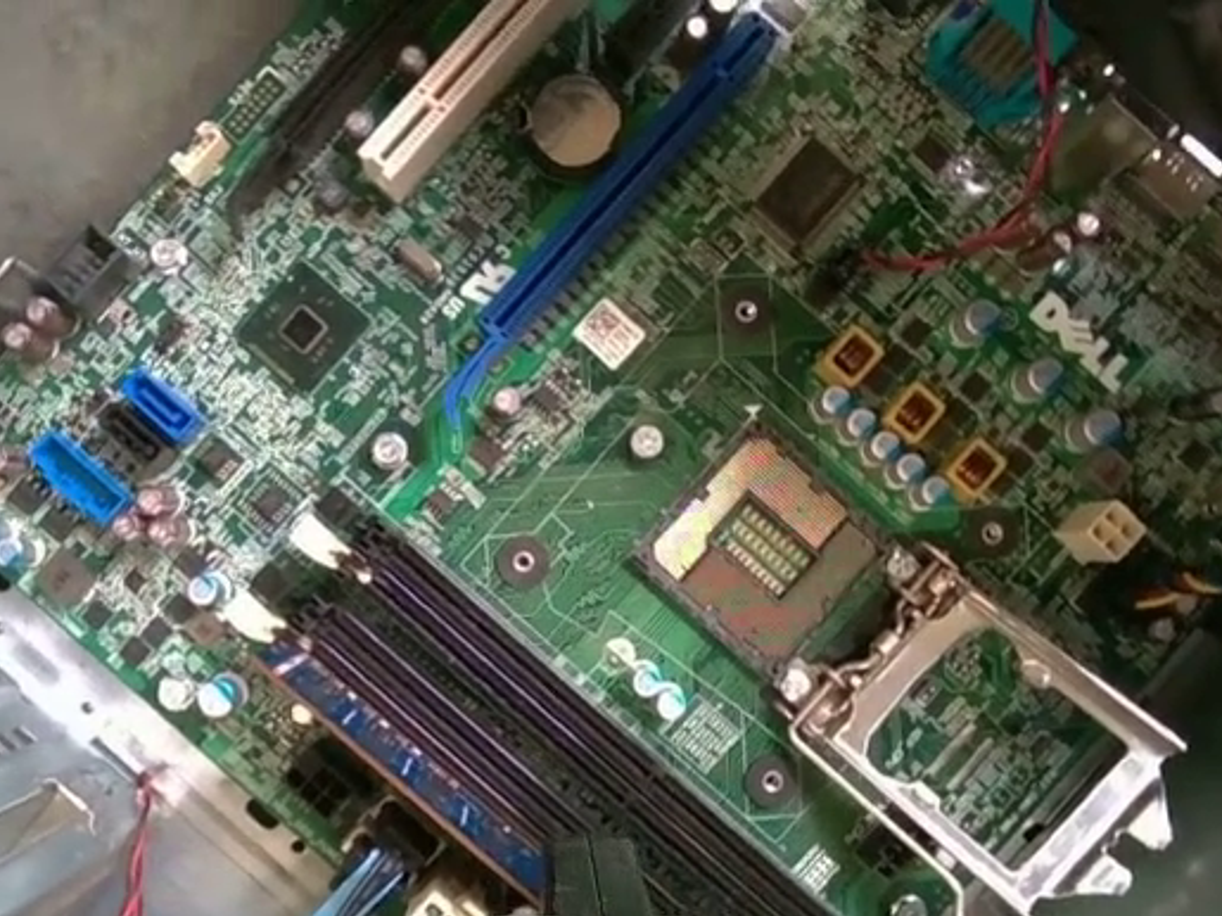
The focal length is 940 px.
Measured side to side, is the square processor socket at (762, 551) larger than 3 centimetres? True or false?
true
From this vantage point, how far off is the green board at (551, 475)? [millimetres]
~211 millimetres
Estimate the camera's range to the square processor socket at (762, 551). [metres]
~0.211 metres
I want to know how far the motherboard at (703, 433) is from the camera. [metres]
~0.212 metres
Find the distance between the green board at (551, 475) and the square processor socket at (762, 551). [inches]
~2.0 inches
